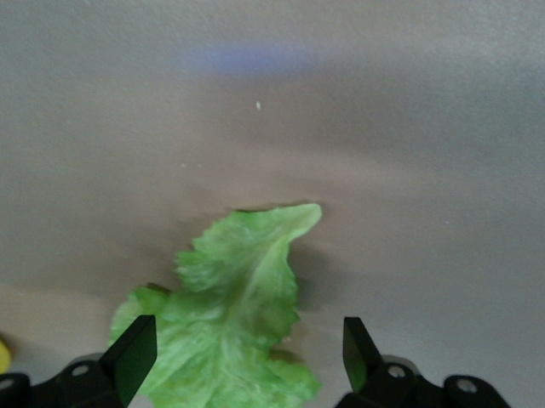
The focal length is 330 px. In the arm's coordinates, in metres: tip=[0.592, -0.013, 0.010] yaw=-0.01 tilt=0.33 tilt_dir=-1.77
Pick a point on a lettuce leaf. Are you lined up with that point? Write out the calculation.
Lettuce leaf: pixel (235, 314)
Spot straight below the gripper: (253, 325)
Gap right in the picture ≈ -0.009 m
Gap up in the picture ≈ 0.008 m
Picture right, in the arm's axes = (cos(yaw), sin(yaw)) = (cos(-0.01), sin(-0.01)) = (1.000, -0.010)
Picture up, in the arm's axes = (-sin(yaw), cos(yaw)) = (0.010, 1.000)
Move = gap right × picture right + gap up × picture up = -0.009 × (1.000, -0.010) + 0.008 × (0.010, 1.000) = (-0.009, 0.008) m
New position = tip + move = (0.592, -0.013) + (-0.009, 0.008) = (0.583, -0.005) m
Distance to move = √((-0.009)² + 0.008²) = 0.012 m
Lined up (within 0.02 m)? 0.012 < 0.02, so yes
